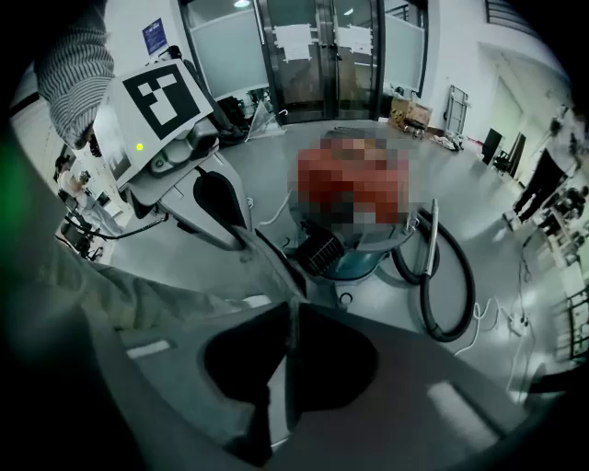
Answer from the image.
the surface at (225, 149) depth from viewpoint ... 154.7 centimeters
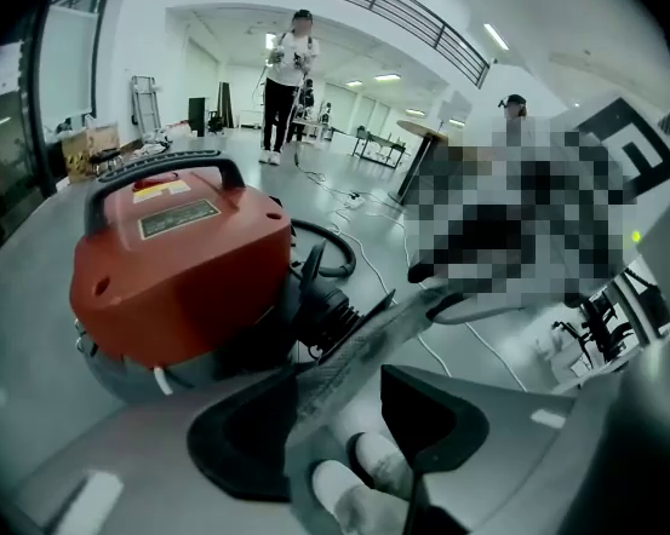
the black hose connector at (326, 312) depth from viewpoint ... 14.1 centimeters
